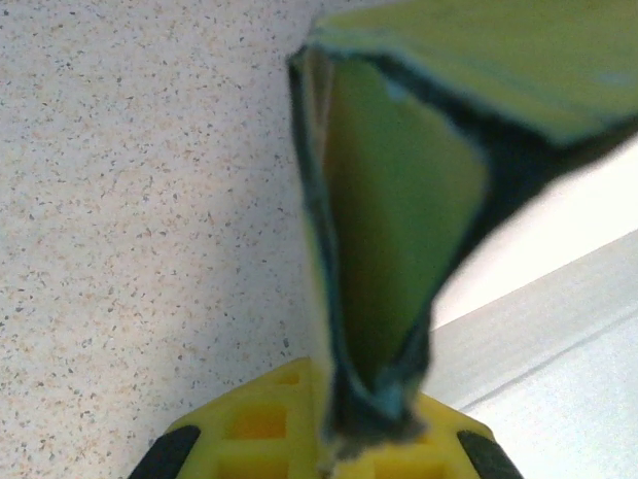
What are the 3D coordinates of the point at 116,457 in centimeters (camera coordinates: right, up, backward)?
(-11.6, -12.5, -22.8)

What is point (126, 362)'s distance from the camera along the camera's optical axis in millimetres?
240

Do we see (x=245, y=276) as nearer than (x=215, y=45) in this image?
Yes

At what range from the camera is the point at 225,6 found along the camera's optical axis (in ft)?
0.991

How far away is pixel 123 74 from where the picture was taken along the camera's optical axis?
0.282 m

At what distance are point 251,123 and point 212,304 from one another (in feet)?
0.418

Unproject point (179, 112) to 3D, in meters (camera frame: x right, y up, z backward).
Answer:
(-0.097, 0.088, -0.279)

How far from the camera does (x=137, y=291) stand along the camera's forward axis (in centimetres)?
25.0

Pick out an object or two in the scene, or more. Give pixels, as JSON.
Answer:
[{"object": "paper box", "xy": [393, 197]}]

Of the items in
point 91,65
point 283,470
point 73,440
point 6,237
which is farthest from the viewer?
point 91,65

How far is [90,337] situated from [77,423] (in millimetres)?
49

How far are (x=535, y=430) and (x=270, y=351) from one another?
15.3 cm

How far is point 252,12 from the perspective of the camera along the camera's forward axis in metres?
0.303

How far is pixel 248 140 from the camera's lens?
27.9cm

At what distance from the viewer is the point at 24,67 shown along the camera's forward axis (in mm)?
277

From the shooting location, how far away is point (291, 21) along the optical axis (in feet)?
0.997

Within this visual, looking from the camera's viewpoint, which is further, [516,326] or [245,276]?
[245,276]

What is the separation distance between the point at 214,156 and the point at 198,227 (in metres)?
0.051
